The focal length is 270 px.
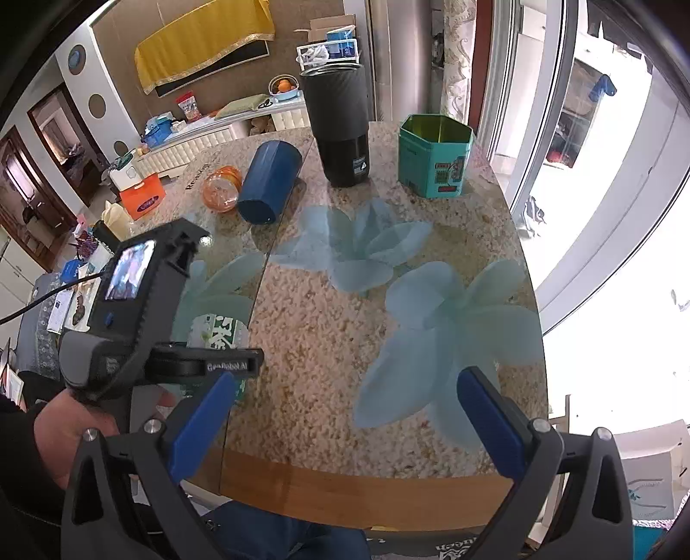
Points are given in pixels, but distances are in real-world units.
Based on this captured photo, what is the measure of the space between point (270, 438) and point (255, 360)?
0.10m

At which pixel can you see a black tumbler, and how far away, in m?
(341, 129), 0.270 m

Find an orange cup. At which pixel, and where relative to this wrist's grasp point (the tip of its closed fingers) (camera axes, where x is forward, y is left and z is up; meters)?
(222, 189), offset (0.209, 0.185, 0.190)

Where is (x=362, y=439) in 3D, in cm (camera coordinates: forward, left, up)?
(20.8, -1.3, -12.9)

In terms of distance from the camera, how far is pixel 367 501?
0.586 feet

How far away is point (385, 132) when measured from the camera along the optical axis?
0.44 meters

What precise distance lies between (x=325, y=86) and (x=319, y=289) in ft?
0.75

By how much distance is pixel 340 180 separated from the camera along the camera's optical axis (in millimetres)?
347

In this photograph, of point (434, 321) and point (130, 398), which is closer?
point (130, 398)

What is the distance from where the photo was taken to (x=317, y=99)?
238 mm

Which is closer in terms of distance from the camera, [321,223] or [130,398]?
[130,398]

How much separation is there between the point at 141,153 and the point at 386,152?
8.027 feet

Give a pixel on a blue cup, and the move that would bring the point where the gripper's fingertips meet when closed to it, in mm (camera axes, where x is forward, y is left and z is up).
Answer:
[270, 181], offset (181, 101, 181)

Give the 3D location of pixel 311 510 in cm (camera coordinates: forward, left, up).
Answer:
(17.7, 3.2, -19.6)

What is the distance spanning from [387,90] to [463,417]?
158.0 centimetres

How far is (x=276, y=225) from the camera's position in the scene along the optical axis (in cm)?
34.3

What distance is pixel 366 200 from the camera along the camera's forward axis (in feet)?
1.13

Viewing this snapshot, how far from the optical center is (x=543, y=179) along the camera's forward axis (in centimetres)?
133.6

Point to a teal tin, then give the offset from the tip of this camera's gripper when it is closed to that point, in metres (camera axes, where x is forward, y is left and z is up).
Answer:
(434, 157), offset (0.148, -0.103, 0.200)

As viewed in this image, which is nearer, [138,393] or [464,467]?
[138,393]

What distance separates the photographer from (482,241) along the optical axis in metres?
0.29
